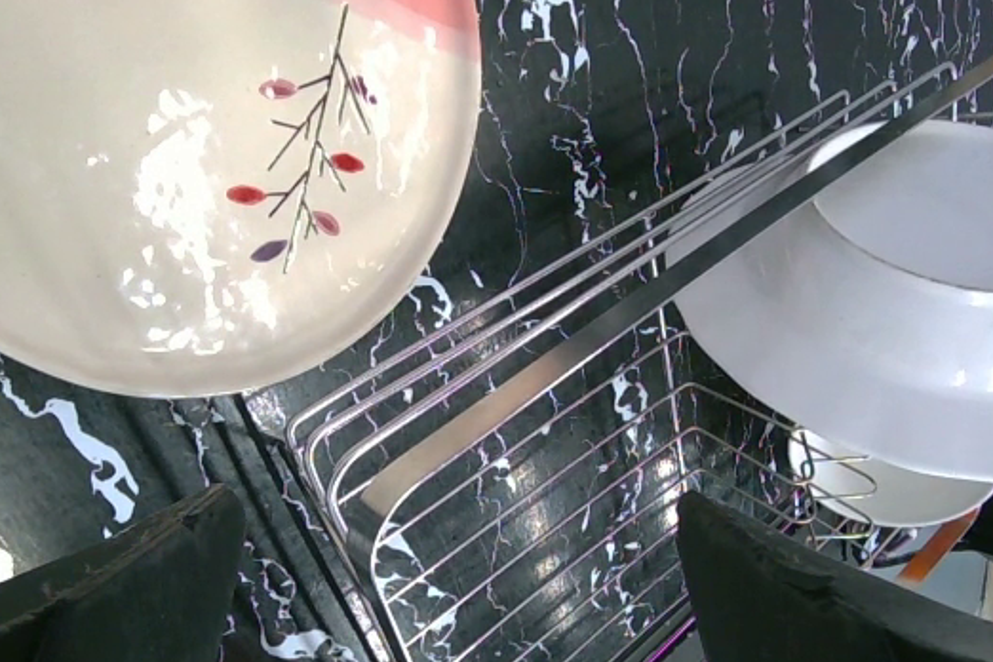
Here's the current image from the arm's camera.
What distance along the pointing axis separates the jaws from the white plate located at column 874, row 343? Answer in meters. 0.119 m along the approach axis.
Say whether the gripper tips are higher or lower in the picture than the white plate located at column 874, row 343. The gripper tips are lower in the picture.
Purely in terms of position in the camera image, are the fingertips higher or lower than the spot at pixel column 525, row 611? The fingertips are higher in the camera image.
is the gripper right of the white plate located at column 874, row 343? No
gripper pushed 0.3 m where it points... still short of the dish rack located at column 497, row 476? No
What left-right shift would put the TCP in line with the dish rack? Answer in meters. Just about 0.013 m to the right.
